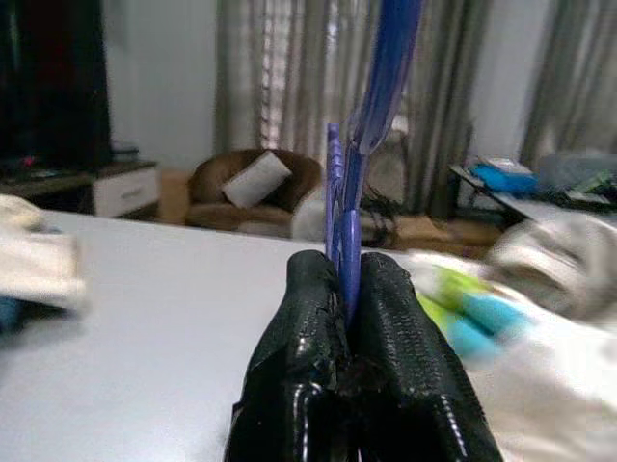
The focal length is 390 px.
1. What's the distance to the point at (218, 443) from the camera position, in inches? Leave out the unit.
12
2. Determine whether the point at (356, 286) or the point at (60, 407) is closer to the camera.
point at (356, 286)
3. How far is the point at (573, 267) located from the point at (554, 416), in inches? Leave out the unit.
7
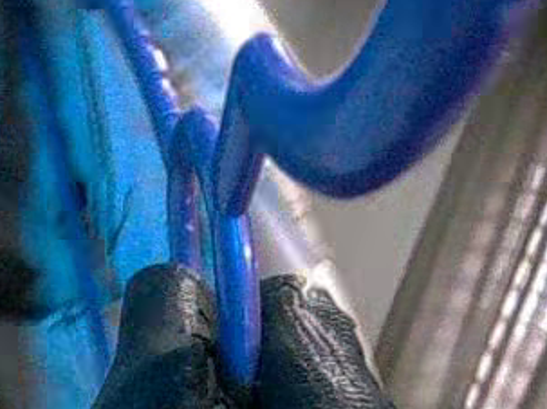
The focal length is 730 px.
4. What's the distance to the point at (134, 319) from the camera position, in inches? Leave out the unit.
3
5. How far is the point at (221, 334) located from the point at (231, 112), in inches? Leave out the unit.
1
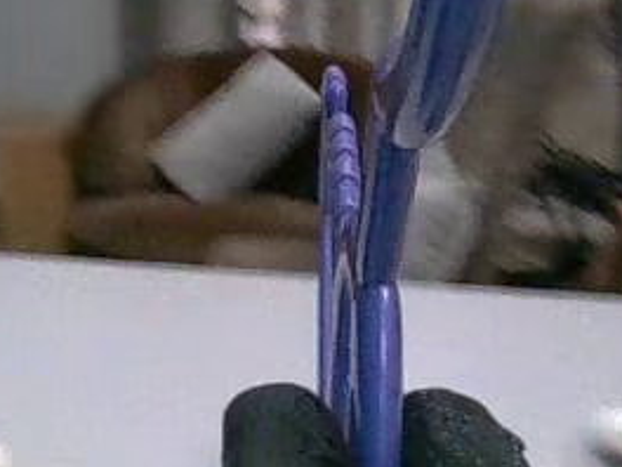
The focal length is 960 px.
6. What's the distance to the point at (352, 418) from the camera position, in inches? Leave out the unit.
3
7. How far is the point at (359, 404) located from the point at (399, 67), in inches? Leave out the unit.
1
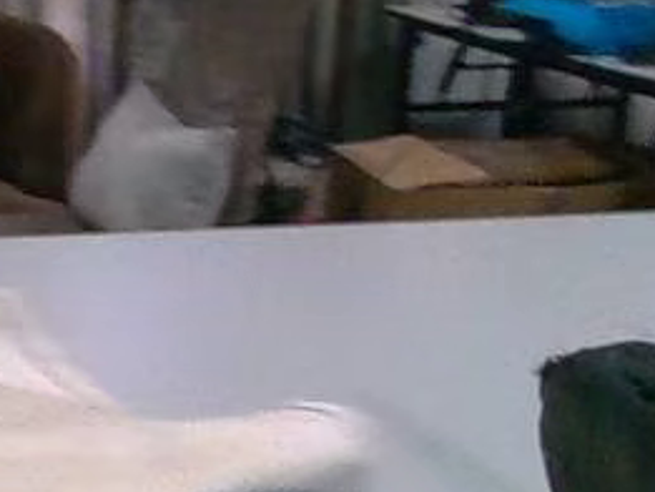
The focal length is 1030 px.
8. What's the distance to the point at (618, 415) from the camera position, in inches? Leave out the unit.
4
